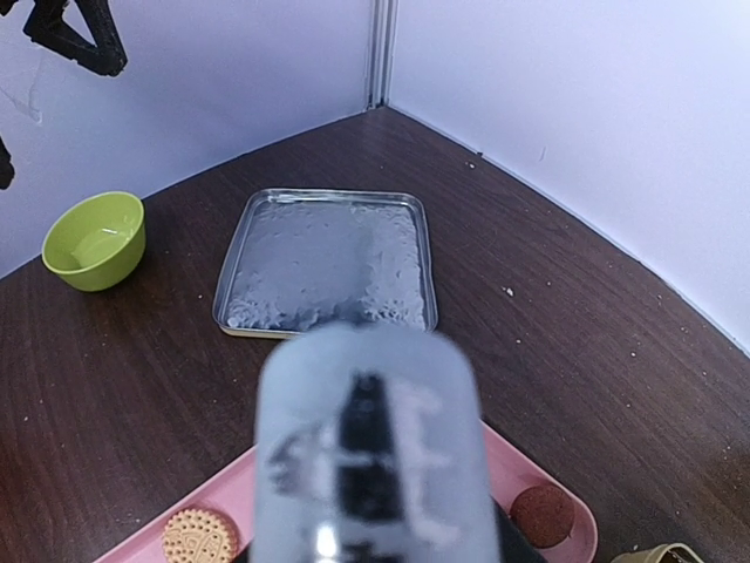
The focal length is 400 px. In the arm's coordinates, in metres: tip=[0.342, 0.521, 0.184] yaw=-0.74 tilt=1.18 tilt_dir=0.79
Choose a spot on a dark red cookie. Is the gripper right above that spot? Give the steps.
Dark red cookie: pixel (541, 514)
Where the gripper would land: (366, 548)
Error right in the picture ~ 0.112 m
Error up in the picture ~ 0.012 m
Picture right, in the arm's axes = (cos(yaw), sin(yaw)) = (cos(-0.74), sin(-0.74)) = (0.738, -0.674)
Picture up, in the arm's axes = (-sin(yaw), cos(yaw)) = (0.674, 0.738)
Move = error right * picture right + error up * picture up = 0.112 * (0.738, -0.674) + 0.012 * (0.674, 0.738) = (0.091, -0.067) m
New position = tip + move = (0.342, 0.521) + (0.091, -0.067) = (0.433, 0.454) m
Distance to move = sqrt(0.091**2 + (-0.067)**2) = 0.113 m
Lined up (within 0.02 m)? 0.113 >= 0.02, so no
